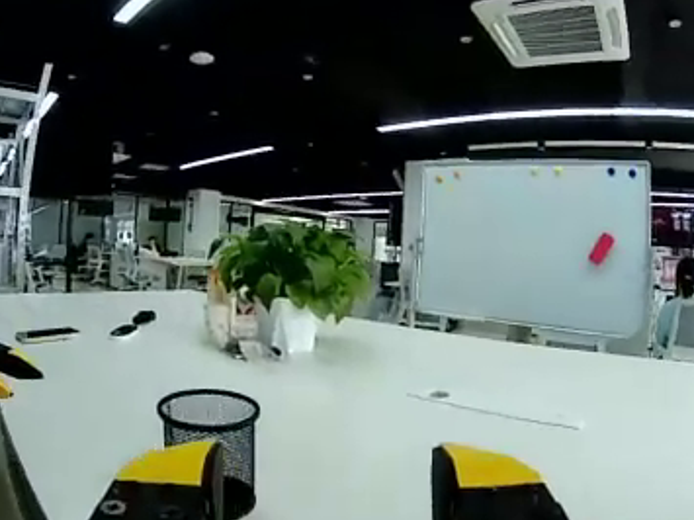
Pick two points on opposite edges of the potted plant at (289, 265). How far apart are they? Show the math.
Actual size: about 24.2 cm
Opposite edges: (262, 226), (325, 315)
Size in the image = sqrt((325 - 262)^2 + (315 - 226)^2) = 109 px
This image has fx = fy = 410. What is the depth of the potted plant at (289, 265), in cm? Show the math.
Distance = focal length * actual size / size in the image = 410 * 24.2 / 109 = 91.0 cm
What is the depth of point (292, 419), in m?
0.548
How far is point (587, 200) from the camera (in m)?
1.165
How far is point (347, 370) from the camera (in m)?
0.811
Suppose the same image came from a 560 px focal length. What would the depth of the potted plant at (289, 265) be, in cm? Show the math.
Distance = focal length * actual size / size in the image = 560 * 24.2 / 109 = 124.3 cm
